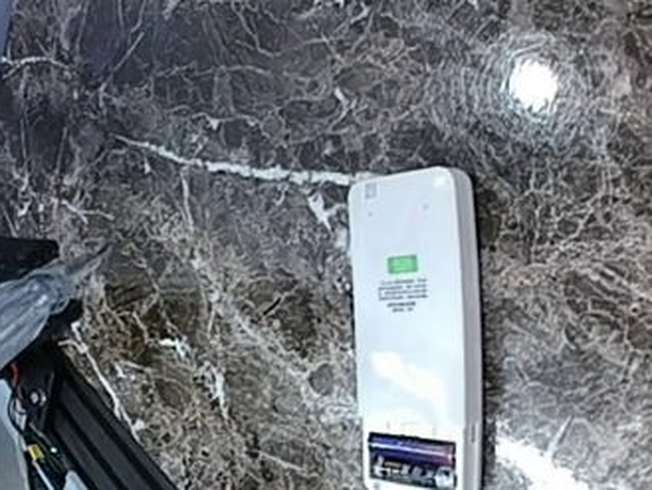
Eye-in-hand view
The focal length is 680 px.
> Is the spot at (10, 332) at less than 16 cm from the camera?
Yes
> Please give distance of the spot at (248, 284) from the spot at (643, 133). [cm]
Somewhere around 21.7 cm.
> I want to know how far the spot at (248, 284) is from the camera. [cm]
Somewhere near 36.4 cm.
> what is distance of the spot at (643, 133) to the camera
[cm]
22.7 cm.
